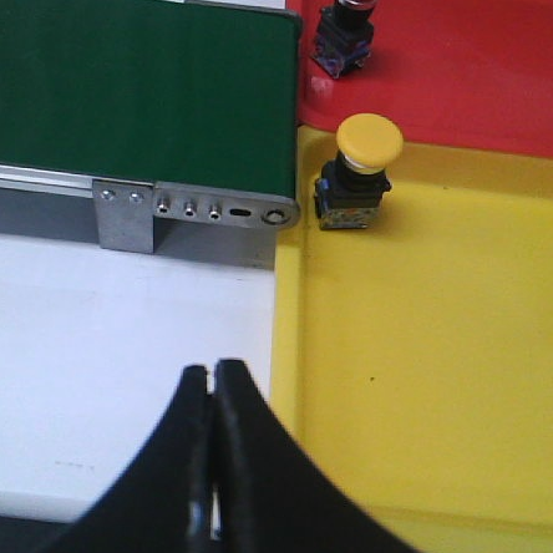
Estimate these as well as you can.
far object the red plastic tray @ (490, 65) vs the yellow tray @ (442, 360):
red plastic tray
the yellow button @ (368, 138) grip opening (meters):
0.036
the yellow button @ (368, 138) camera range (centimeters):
34.5
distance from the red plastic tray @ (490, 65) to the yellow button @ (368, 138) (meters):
0.220
